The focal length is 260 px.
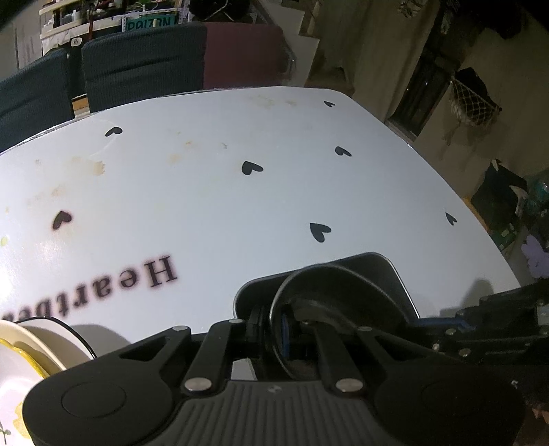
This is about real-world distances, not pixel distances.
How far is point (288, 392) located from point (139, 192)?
0.252 metres

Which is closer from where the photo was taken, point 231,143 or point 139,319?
point 139,319

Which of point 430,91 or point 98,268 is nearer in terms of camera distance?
point 98,268

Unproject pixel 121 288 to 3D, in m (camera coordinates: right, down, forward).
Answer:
(-0.126, 0.033, 0.182)

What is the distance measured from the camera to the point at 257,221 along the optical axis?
250 mm

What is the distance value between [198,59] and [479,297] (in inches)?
34.49

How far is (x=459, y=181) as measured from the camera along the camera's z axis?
1682 mm

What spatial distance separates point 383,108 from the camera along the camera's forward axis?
6.764 feet

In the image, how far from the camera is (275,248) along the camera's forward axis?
0.236m

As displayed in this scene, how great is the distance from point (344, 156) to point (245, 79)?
159.3 cm

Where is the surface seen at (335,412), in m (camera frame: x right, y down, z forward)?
(0.014, 0.037, 0.048)

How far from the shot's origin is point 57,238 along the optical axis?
18.8cm

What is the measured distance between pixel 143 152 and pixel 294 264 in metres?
0.231

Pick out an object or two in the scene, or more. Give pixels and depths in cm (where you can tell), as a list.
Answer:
- round black bowl (342,288)
- square black dish (387,263)
- white table (206,188): 26.0 cm

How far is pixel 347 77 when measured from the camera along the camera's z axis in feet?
7.200

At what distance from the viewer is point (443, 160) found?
1728mm

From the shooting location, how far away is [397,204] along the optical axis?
1.042ft

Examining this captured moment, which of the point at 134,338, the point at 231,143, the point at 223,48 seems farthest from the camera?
the point at 223,48
